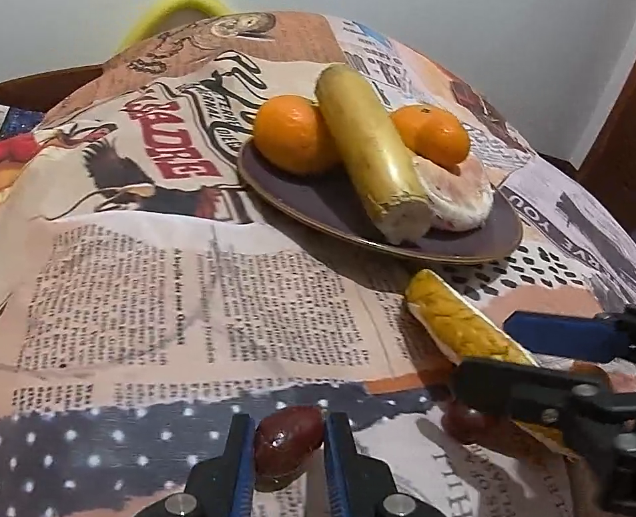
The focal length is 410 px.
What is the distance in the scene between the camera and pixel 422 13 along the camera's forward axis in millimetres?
1363

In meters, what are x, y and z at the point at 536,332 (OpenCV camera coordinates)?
(0.097, 0.029, 0.161)

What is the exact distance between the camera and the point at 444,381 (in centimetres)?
17.3

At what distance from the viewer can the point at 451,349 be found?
15.4cm

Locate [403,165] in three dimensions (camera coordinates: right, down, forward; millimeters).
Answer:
(44, -49, 207)

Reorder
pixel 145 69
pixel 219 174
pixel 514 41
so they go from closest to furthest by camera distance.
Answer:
pixel 219 174
pixel 145 69
pixel 514 41

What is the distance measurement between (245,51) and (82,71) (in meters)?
0.448

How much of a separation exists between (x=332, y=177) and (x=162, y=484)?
0.726 feet

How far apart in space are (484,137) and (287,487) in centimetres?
45.5

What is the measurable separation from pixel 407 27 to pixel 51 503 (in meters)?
1.700

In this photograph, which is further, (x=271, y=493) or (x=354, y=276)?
(x=354, y=276)

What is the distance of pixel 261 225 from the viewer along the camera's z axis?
21.7 cm

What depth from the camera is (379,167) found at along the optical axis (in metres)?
0.206

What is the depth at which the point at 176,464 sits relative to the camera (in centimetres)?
11.3

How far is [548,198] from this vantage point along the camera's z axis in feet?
1.180

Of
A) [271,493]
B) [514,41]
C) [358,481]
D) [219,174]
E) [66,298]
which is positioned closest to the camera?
[358,481]

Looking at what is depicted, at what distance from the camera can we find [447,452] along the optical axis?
0.468 feet

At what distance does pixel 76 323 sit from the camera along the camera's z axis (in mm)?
141

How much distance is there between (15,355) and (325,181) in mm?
211

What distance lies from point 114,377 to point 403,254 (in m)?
0.137

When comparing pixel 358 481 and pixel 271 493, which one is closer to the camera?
pixel 358 481

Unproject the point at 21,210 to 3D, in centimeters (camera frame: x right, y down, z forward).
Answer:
(-16.9, -3.5, 19.1)
